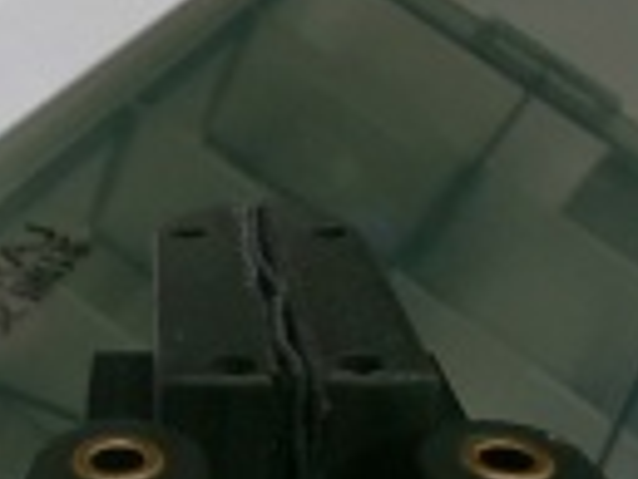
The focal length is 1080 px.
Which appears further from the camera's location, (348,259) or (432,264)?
(432,264)

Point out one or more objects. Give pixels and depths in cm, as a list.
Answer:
- box lid [511,120]: 27.6 cm

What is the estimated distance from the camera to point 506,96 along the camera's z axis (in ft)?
0.924

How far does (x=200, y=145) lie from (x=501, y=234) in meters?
0.071

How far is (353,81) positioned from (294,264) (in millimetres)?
169

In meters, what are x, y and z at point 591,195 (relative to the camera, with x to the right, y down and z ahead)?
(0.063, -0.010, 0.266)

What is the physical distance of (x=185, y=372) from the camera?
85mm

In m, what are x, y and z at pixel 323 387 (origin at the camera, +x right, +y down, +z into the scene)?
(0.000, 0.012, 0.085)

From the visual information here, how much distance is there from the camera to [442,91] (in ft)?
0.907

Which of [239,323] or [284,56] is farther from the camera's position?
[284,56]

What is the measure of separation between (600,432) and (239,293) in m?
0.133

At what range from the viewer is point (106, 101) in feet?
0.724

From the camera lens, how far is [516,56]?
28.9 centimetres

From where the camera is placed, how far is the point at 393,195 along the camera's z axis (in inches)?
9.86

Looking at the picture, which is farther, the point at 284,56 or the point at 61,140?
the point at 284,56

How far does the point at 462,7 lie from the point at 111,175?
4.60 inches

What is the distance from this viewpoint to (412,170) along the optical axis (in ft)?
0.844

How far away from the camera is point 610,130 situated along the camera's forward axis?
0.927ft
